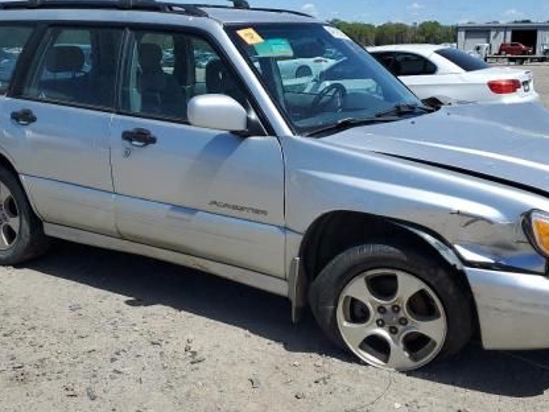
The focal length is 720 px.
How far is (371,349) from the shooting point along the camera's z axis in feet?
12.4

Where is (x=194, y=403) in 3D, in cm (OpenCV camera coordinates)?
(-38, 94, 345)

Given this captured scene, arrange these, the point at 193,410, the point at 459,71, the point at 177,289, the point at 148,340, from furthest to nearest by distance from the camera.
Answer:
1. the point at 459,71
2. the point at 177,289
3. the point at 148,340
4. the point at 193,410

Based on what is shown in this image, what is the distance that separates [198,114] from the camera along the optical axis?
12.5ft

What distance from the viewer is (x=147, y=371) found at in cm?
376

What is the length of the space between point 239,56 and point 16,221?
7.54ft

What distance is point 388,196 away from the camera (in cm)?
345

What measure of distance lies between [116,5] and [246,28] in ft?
3.28

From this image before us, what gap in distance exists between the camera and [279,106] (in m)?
3.92

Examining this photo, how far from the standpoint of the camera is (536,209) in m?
3.17

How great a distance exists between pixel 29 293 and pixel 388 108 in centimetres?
268

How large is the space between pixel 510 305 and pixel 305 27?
2355mm

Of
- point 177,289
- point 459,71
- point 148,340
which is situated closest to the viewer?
point 148,340

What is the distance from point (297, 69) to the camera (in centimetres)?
432

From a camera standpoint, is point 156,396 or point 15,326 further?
point 15,326

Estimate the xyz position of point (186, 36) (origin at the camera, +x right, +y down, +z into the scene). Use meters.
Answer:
(-0.53, -1.02, 4.30)

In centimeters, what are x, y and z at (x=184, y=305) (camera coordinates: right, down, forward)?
(-58, 64, 465)

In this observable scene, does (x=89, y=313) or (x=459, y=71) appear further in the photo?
(x=459, y=71)

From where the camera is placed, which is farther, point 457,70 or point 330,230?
point 457,70

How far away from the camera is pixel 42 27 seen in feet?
16.4

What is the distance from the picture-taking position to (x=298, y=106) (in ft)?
13.2

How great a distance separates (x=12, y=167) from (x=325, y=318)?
2.66 m

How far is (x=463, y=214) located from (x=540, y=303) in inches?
20.2
